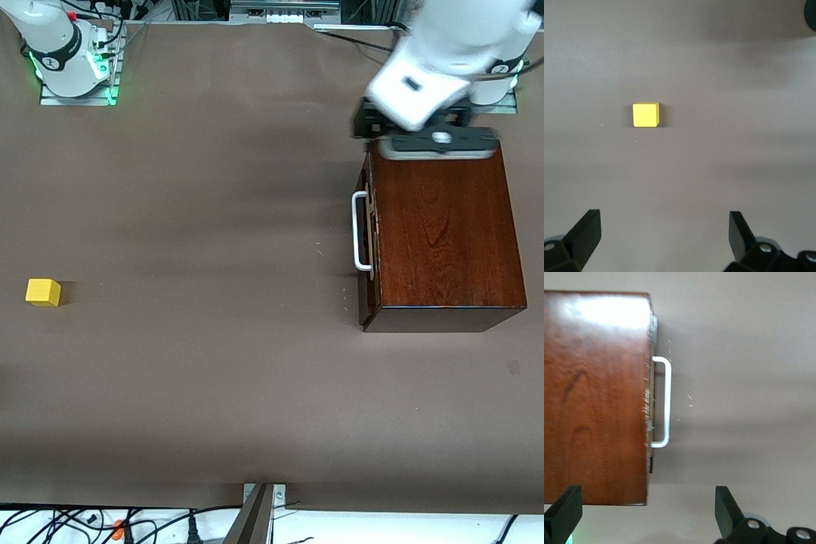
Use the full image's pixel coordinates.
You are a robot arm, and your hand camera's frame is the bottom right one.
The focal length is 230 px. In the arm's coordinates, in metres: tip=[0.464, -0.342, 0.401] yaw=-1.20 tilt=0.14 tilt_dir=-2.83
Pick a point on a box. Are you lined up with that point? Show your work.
Box: at (568, 392)
Where the gripper would land: (660, 393)
Gap right in the picture ≈ -0.137 m
Gap up in the picture ≈ 0.042 m
Picture right, in the arm's axes = (cos(yaw), sin(yaw)) = (cos(-1.20), sin(-1.20)) = (0.362, -0.932)
Picture up, in the arm's axes = (-sin(yaw), cos(yaw)) = (0.932, 0.362)
Move = gap right × picture right + gap up × picture up = -0.137 × (0.362, -0.932) + 0.042 × (0.932, 0.362) = (-0.010, 0.143) m
New position = tip + move = (0.464, -0.342) + (-0.010, 0.143) = (0.454, -0.199) m
Length of the move = √((-0.010)² + 0.143²) = 0.143 m
Lined up (within 0.02 m)? 0.143 ≥ 0.02, so no
